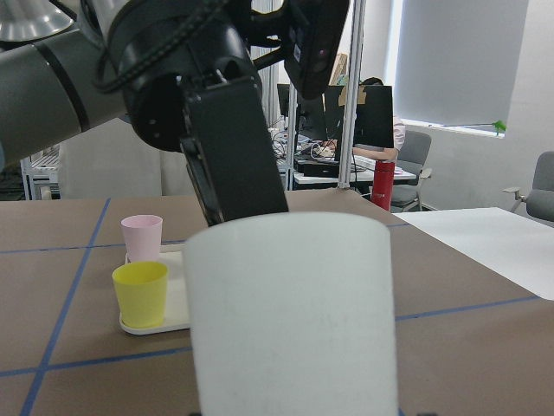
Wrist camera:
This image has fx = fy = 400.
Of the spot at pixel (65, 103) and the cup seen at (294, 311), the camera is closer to the cup seen at (294, 311).
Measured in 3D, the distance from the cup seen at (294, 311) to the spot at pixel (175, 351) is 49 centimeters.
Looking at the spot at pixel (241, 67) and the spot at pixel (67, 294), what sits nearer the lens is the spot at pixel (241, 67).
